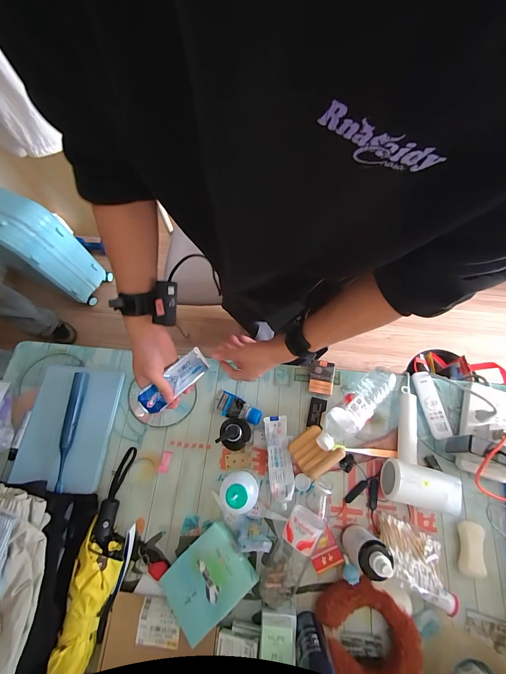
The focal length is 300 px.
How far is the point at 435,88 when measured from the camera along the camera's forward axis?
16.1cm

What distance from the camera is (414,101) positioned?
171 mm

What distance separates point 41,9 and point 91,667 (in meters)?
0.873

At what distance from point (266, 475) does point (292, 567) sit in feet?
0.546

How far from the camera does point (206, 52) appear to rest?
0.580 feet

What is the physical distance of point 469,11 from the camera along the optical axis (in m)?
0.135

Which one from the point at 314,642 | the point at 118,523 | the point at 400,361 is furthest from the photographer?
the point at 400,361

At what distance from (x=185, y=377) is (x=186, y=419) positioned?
0.569 ft

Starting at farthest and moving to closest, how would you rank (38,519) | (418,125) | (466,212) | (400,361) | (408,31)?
(400,361) → (38,519) → (466,212) → (418,125) → (408,31)

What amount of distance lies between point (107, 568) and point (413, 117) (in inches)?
30.01

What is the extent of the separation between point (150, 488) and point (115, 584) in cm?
16.6

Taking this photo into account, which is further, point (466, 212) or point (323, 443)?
point (323, 443)

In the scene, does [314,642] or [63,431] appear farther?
[63,431]

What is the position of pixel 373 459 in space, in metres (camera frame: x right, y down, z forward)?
(0.255, 0.259, 0.636)

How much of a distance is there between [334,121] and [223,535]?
0.628 metres

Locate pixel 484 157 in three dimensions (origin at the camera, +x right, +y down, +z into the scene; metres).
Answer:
(0.135, -0.105, 0.176)

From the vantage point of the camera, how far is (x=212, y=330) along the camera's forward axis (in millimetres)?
1710

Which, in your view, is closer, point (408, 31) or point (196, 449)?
point (408, 31)

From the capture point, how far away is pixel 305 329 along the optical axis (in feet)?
1.571

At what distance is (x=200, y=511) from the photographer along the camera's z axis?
2.045ft

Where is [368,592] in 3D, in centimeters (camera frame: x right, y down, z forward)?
(20.4, 44.9, 52.9)

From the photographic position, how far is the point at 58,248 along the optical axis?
1.262 meters

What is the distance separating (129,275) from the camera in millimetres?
454
